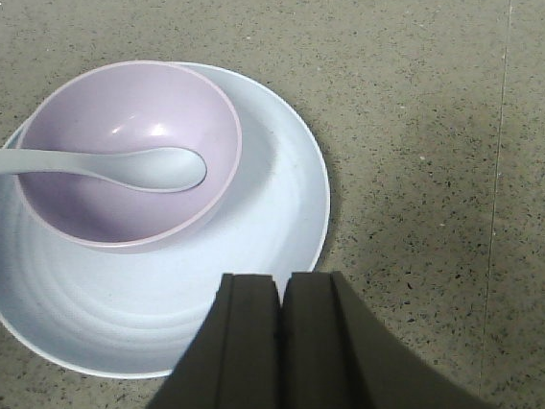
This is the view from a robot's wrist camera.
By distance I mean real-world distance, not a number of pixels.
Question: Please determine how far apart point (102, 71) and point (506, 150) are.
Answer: 292mm

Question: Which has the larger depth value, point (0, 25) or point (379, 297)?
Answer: point (0, 25)

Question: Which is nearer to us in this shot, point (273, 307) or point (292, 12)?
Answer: point (273, 307)

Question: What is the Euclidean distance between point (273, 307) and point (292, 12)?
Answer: 381mm

